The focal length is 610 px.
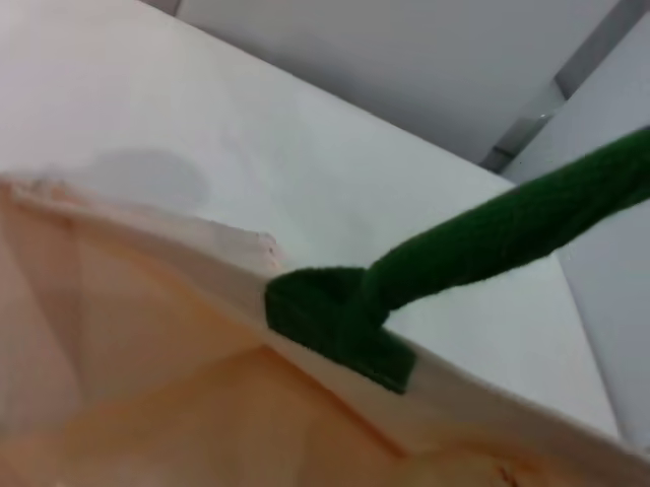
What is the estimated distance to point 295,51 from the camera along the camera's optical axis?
1.745 feet

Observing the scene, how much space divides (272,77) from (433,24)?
0.164m

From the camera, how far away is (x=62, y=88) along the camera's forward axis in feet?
1.172

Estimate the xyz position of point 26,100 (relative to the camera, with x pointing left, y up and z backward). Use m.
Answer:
(0.168, 0.079, -0.342)

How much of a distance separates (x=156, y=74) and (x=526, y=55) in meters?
0.342

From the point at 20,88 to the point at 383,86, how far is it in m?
0.324

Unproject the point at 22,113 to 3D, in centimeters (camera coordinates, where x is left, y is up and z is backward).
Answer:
(16.7, 7.1, -33.6)

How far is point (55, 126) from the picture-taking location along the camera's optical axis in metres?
0.338

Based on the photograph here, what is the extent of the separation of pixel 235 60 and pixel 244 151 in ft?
0.317

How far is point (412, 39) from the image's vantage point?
54.1 cm

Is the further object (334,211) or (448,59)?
(448,59)

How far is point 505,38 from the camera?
55.2cm

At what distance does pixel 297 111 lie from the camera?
44.8cm

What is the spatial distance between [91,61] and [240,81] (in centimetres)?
10.0

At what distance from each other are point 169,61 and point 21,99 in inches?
4.13

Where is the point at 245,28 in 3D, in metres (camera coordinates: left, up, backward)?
(0.072, 0.180, -0.514)

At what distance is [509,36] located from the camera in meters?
0.551

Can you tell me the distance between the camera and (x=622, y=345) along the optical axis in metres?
0.451

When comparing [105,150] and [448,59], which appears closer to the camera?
[105,150]

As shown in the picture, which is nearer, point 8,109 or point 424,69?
point 8,109

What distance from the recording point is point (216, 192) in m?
0.359
